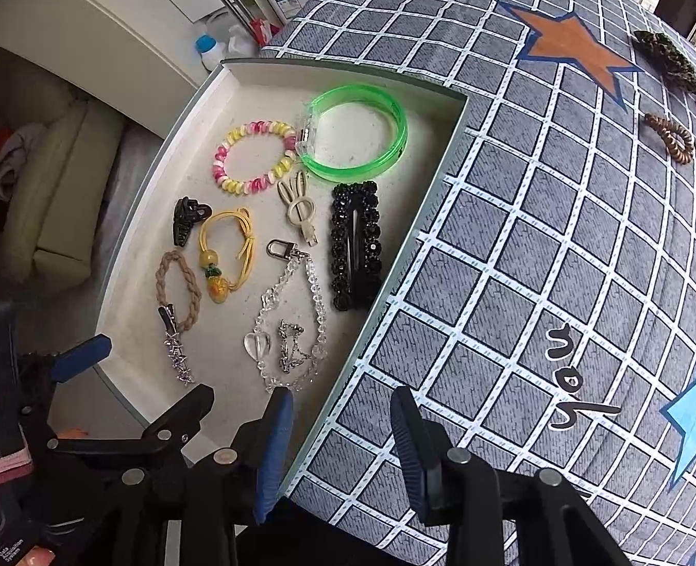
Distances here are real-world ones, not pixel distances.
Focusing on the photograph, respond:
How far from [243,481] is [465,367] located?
142mm

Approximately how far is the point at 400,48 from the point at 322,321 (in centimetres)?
23.5

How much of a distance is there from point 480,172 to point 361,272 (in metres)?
0.10

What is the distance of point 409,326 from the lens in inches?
7.22

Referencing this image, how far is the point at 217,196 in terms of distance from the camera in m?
0.23

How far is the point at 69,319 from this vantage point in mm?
1029

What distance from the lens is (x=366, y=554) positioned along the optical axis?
0.17m

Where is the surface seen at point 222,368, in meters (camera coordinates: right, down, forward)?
(-0.088, 0.059, 0.205)

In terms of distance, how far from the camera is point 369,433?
0.18 metres

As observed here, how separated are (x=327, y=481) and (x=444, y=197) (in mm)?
200

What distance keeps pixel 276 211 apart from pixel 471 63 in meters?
0.20

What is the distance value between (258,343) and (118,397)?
0.13m

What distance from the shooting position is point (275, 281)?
0.664ft

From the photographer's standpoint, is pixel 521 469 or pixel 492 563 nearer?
pixel 492 563

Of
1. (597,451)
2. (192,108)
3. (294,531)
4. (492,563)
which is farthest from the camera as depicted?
(192,108)

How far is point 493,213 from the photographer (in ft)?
0.59

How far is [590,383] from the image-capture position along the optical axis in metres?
0.15

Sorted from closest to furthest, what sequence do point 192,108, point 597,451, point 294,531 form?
point 597,451
point 294,531
point 192,108

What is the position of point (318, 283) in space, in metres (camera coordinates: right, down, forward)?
(-0.018, 0.000, 0.195)

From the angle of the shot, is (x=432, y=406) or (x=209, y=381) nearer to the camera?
(x=432, y=406)

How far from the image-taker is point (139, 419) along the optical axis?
18.4 centimetres

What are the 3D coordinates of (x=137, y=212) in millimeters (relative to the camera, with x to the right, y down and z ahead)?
(-172, -63, 216)

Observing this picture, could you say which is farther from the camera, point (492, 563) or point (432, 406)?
point (432, 406)
